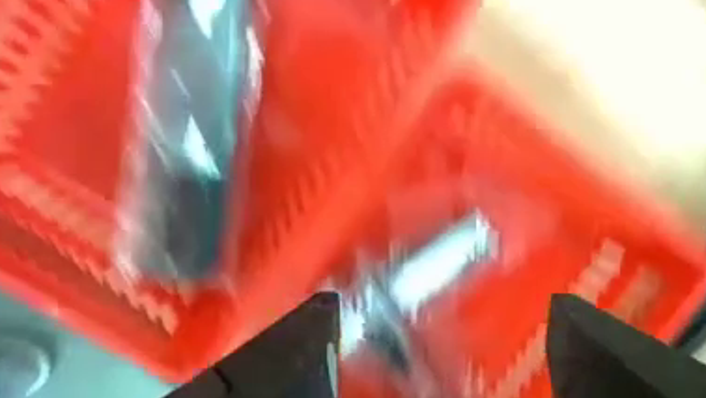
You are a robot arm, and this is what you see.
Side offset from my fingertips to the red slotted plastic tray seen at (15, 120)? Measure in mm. 139 mm to the left or so.
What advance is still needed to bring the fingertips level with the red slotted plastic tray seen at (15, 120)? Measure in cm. 10.9 cm or so.
